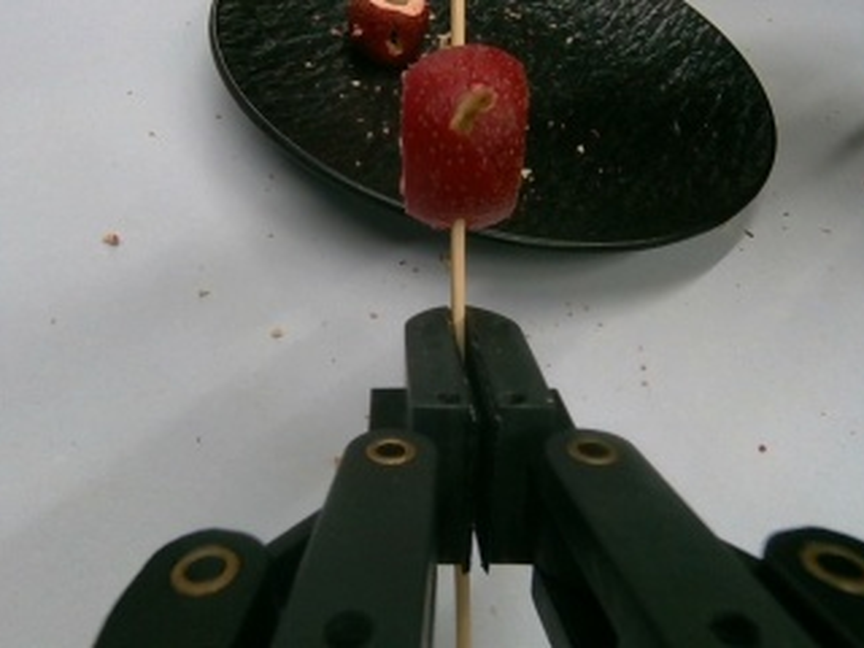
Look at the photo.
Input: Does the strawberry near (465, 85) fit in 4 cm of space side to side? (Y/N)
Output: Y
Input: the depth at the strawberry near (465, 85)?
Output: 7.9 cm
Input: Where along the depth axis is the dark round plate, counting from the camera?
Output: 20.3 cm
